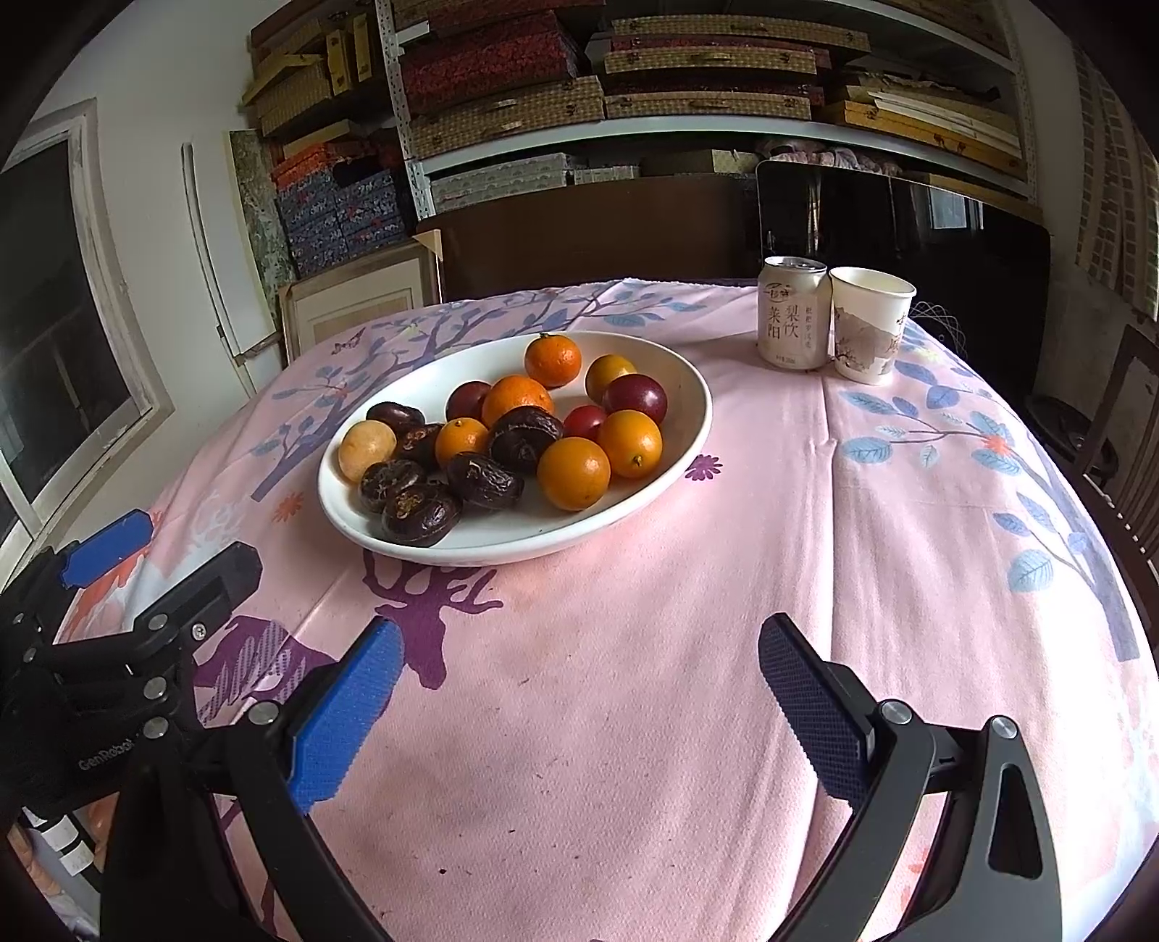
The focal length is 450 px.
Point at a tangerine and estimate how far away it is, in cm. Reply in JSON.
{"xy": [573, 472], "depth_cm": 21.6}
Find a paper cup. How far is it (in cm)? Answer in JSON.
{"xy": [871, 302], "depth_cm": 25.5}
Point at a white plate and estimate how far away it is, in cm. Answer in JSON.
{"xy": [516, 544], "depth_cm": 18.2}
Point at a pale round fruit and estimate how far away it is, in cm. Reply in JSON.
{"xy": [368, 443], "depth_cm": 25.4}
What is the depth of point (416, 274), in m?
1.093
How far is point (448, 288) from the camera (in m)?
1.156
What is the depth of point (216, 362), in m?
1.021
